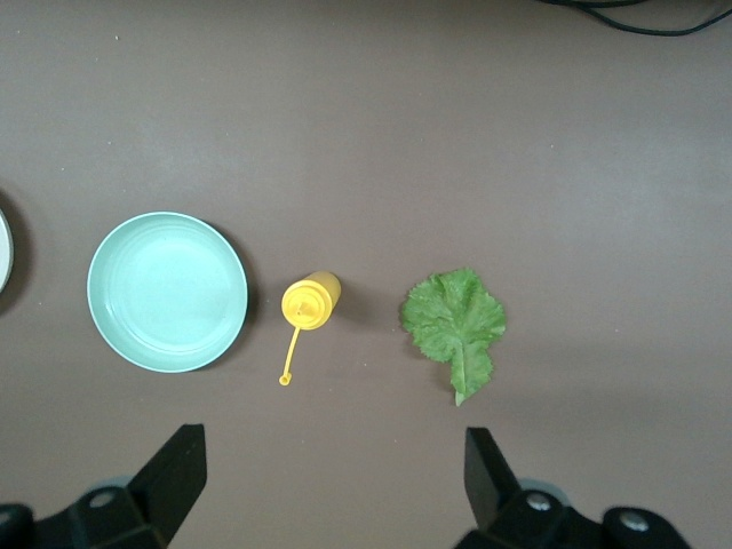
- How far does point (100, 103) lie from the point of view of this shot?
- 21.3 inches.
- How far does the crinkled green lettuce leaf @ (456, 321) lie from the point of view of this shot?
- 21.7 inches.
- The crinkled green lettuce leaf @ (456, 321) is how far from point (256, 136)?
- 13.2 inches.
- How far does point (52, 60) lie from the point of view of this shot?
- 21.2 inches.
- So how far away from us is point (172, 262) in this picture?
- 21.8 inches.
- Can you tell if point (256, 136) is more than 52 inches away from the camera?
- No.
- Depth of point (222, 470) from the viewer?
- 23.2 inches.
